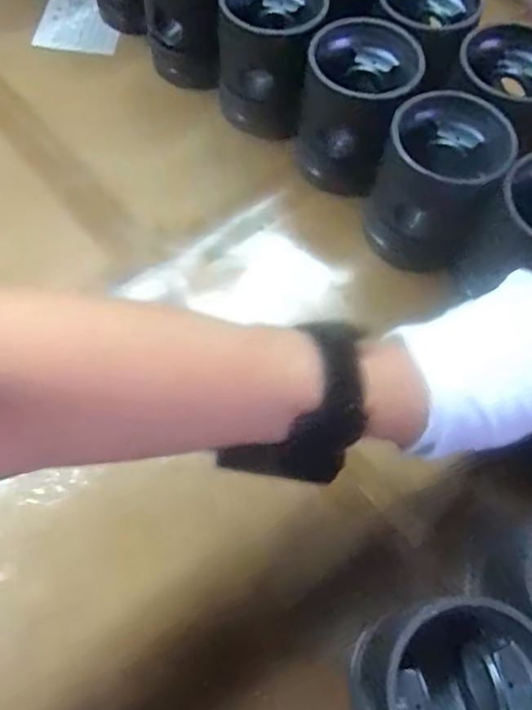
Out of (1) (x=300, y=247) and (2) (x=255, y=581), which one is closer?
(2) (x=255, y=581)

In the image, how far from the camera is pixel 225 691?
39.8 centimetres

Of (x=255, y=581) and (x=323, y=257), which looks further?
(x=323, y=257)

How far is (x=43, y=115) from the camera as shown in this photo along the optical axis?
589mm

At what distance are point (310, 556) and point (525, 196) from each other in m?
0.32

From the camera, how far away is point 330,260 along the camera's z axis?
0.53 m

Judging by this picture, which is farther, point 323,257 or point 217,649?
point 323,257

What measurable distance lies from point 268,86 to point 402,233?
0.628 ft

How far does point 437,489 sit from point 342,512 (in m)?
0.07

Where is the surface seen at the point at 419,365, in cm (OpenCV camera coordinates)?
(7.8, 0.5, 30.4)

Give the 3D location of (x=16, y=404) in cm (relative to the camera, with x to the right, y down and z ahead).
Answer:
(-8.5, 1.7, 20.3)

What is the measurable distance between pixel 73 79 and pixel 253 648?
567 millimetres

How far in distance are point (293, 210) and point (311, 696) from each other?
387 millimetres

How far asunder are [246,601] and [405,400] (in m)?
0.23

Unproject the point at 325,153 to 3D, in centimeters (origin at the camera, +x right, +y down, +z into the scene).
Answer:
(5.2, -17.7, 53.1)

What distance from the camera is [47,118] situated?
1.934ft

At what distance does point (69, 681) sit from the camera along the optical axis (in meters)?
0.41

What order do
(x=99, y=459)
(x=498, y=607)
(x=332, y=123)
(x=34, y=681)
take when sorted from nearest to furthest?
(x=99, y=459) → (x=498, y=607) → (x=34, y=681) → (x=332, y=123)

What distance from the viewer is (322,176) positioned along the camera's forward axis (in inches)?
21.65

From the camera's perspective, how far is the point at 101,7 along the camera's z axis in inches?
24.94

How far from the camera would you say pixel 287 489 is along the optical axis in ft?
1.49

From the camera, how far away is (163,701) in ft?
1.31

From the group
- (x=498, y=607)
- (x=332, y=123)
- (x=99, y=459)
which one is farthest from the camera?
(x=332, y=123)
